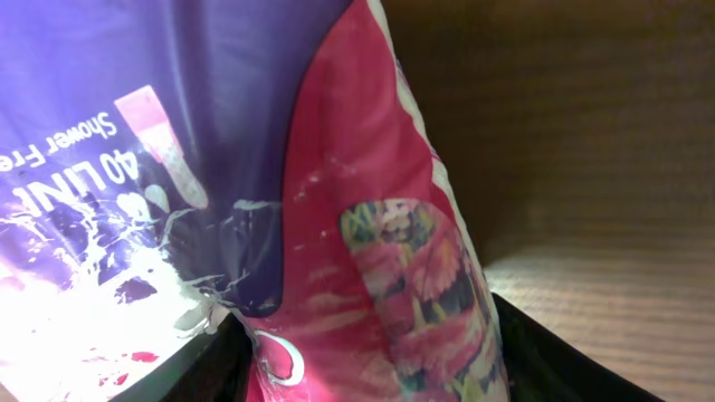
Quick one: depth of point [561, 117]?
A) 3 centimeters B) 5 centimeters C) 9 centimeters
C)
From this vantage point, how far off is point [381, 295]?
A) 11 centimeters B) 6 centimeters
B)
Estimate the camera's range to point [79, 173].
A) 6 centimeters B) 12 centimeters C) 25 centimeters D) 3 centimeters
A)
